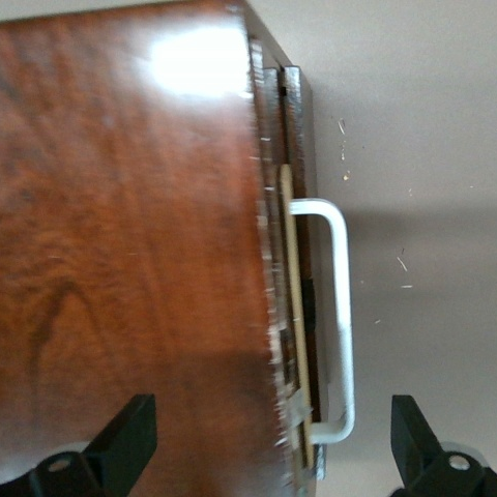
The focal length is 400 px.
lateral and vertical end effector move to the handle located at (343, 310):
4 centimeters to the right / 2 centimeters up
forward distance from fingertips along the approach axis to the handle located at (343, 310):
9 centimeters
